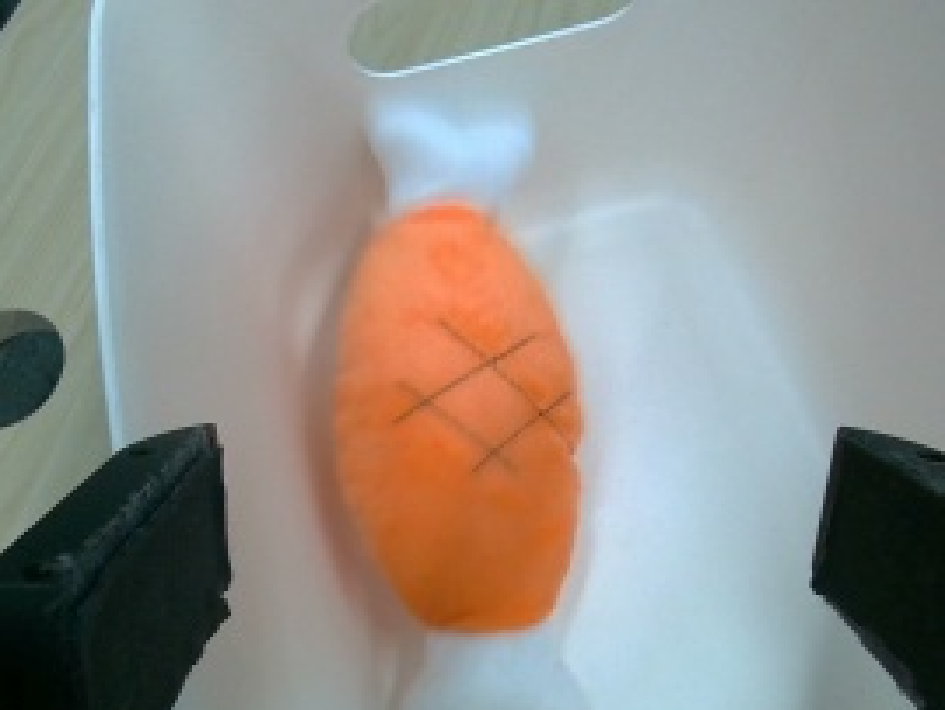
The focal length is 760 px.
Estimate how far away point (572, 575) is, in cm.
24.6
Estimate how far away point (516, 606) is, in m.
0.21
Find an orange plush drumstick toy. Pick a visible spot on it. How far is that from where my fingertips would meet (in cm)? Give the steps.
Where the fingertips would meet: at (520, 470), depth ~ 11.4 cm
Orange plush drumstick toy: at (456, 382), depth ~ 21.4 cm
Forward = object depth - fingertip depth = 21.4 - 11.4 = 10.0 cm
Right of the fingertips ~ -0.9 cm
Down from the fingertips ~ -1.8 cm
Straight-line distance = sqrt(forward**2 + right**2 + down**2) = sqrt(10.0**2 + (-0.9)**2 + (-1.8)**2) = 10.2 cm
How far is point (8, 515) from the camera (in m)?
0.27
